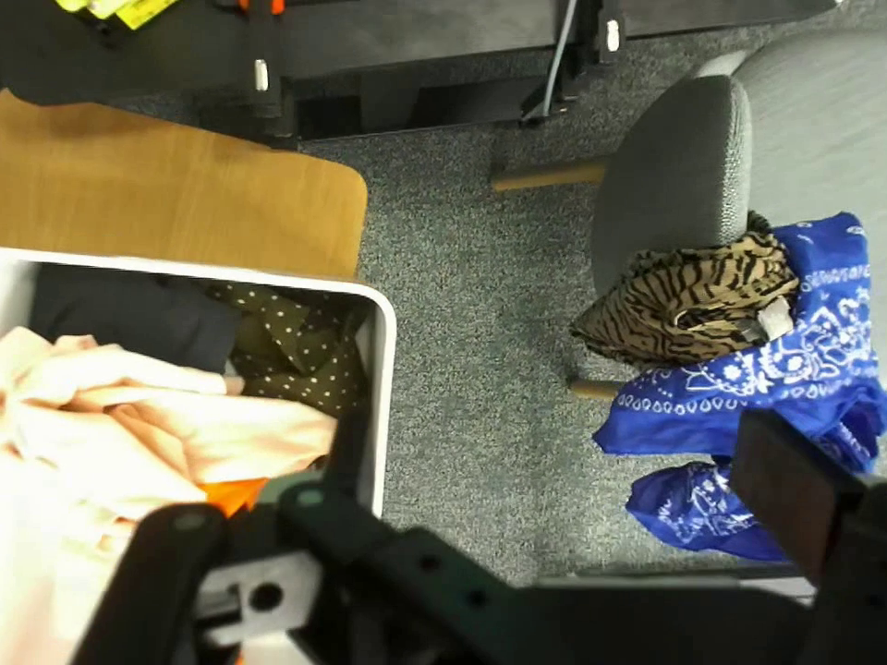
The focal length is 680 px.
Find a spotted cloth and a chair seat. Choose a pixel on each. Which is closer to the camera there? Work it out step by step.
Spotted cloth: pixel (674, 320), depth ≈ 48.5 cm
Chair seat: pixel (864, 144), depth ≈ 82.0 cm
Compare the depths: 48.5 < 82.0
Closer to the camera: spotted cloth
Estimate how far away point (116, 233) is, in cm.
56.9
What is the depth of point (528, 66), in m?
1.238
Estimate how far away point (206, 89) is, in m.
0.477
